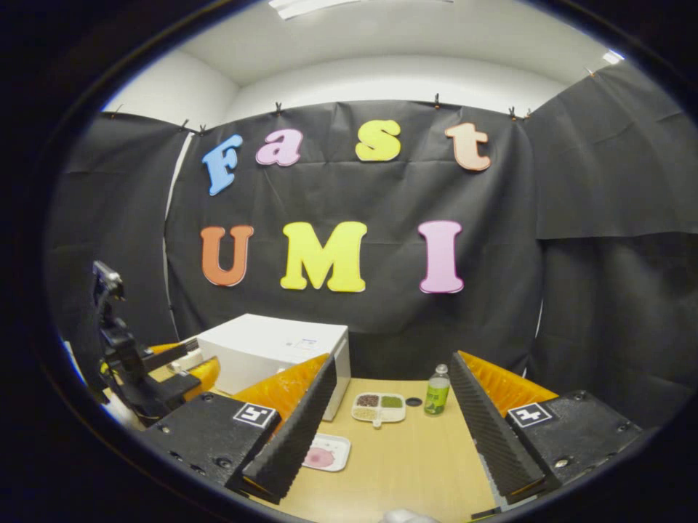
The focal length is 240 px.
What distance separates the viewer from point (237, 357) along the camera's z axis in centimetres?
53.7

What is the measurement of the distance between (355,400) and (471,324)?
554 millimetres

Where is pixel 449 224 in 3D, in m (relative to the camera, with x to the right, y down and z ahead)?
(0.377, -0.162, 0.813)

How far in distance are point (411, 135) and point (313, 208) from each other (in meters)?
0.55

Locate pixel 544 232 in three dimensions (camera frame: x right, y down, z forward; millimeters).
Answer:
(774, -146, 684)

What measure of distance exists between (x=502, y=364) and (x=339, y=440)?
0.79 metres

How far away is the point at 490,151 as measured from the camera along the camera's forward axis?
0.76 m

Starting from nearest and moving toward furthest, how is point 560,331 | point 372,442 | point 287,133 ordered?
point 372,442 < point 560,331 < point 287,133

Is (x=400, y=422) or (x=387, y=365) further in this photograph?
(x=387, y=365)

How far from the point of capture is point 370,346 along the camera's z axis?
88.3cm

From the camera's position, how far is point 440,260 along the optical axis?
82.4 cm

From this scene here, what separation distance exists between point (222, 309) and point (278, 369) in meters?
0.67

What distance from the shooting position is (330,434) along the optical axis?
0.47 m

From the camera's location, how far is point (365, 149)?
881 millimetres

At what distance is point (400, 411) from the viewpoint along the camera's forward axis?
1.784 feet

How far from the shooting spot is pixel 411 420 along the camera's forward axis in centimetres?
50.4

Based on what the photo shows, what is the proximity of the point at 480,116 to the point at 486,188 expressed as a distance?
1.504 feet

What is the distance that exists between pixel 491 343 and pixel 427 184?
2.609 ft

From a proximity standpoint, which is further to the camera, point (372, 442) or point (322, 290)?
point (322, 290)

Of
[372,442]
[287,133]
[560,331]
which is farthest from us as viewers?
[287,133]

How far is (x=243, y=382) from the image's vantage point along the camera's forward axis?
54.6 centimetres

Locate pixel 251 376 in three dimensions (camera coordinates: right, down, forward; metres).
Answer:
(-0.290, 0.356, 0.535)

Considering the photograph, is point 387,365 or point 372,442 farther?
point 387,365
